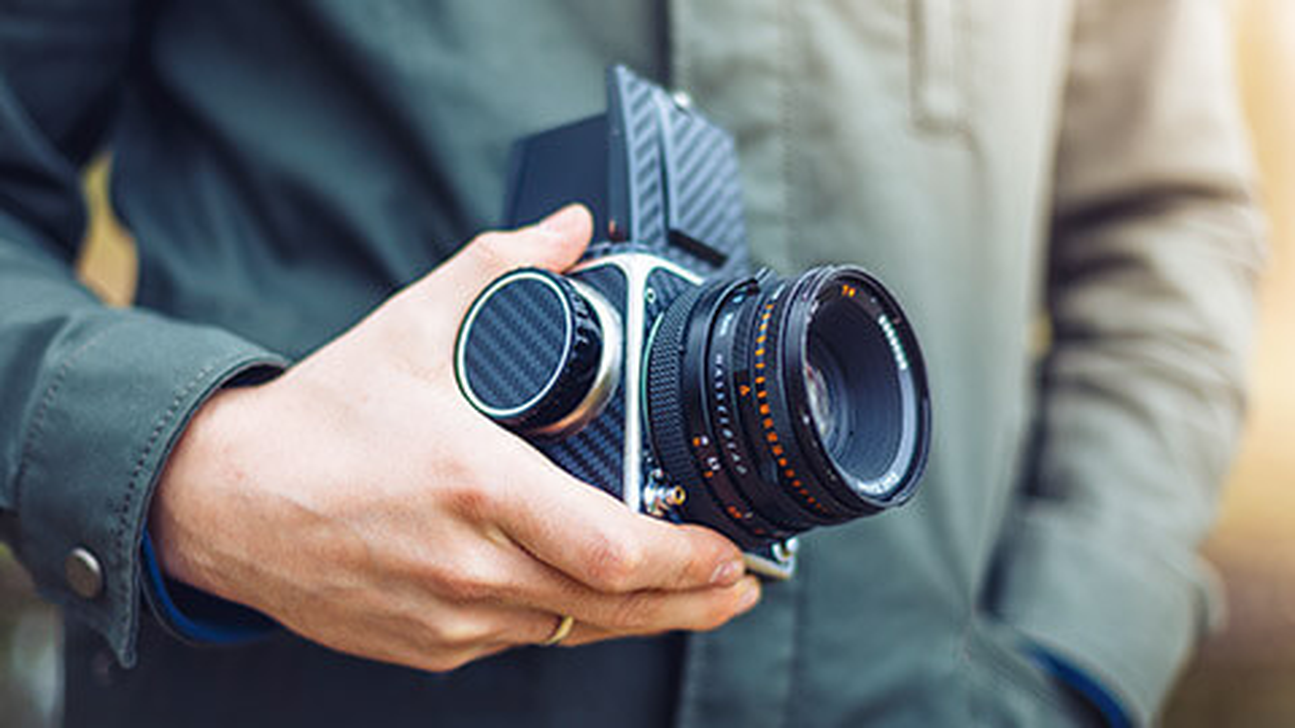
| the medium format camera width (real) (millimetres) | 92 |
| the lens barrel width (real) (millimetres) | 80 |
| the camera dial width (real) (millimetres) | 46 |
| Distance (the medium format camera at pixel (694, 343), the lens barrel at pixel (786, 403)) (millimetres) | 38 |
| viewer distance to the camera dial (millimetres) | 448 |
